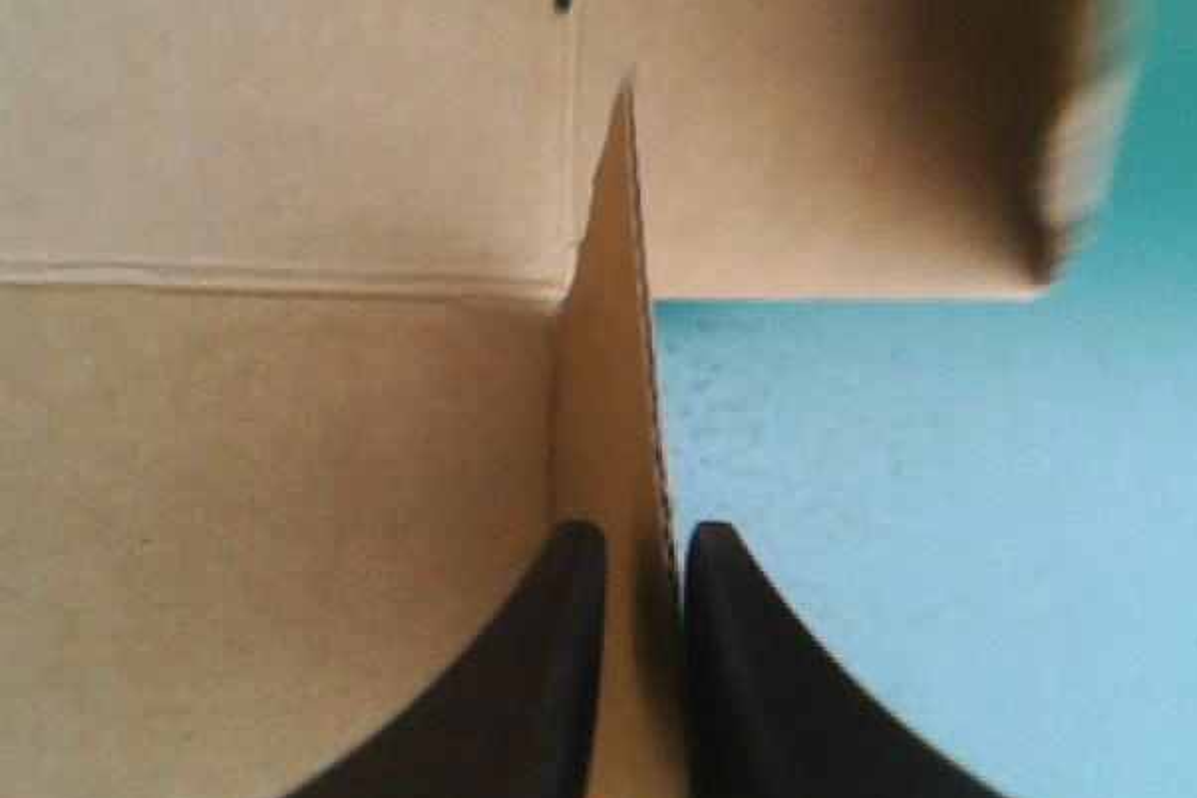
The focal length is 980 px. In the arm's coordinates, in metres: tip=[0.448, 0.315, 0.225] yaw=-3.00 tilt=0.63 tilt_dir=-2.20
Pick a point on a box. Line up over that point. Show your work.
Box: pixel (279, 458)
Where the gripper would land: (399, 501)
Error right in the picture ≈ -0.027 m
Error up in the picture ≈ 0.010 m
Picture right, in the arm's axes = (cos(yaw), sin(yaw)) = (cos(-3.00), sin(-3.00)) = (-0.990, -0.141)
Picture up, in the arm's axes = (-sin(yaw), cos(yaw)) = (0.141, -0.990)
Move = error right × picture right + error up × picture up = -0.027 × (-0.990, -0.141) + 0.010 × (0.141, -0.990) = (0.028, -0.006) m
Goal = tip + move = (0.448, 0.315) + (0.028, -0.006) = (0.476, 0.309) m
Length of the move = √(0.028² + (-0.006)²) = 0.029 m
Already lined up (within 0.02 m)? 0.029 ≥ 0.02, so no
